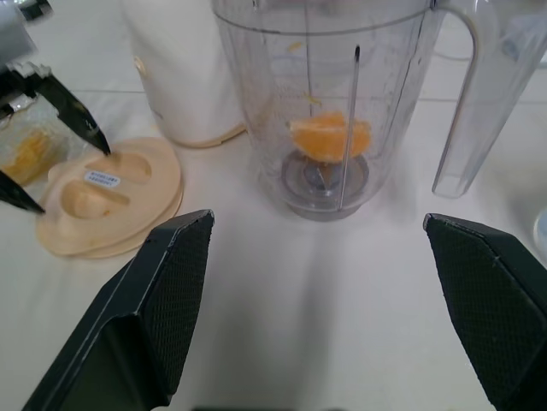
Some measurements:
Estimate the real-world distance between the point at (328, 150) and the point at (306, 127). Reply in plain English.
Just about 3 cm.
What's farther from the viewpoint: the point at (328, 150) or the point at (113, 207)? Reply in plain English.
It would be the point at (113, 207).
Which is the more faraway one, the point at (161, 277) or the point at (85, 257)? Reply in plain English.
The point at (85, 257), it's more distant.
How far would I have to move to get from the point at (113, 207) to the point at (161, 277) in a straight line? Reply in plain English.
It comes to 25 cm.
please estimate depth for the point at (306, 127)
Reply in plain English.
About 20 cm from the camera.
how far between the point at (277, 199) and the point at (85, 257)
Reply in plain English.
Estimated: 17 cm.
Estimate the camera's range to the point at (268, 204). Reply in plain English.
That's 29 cm.
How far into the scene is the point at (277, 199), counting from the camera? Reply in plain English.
Looks like 30 cm.
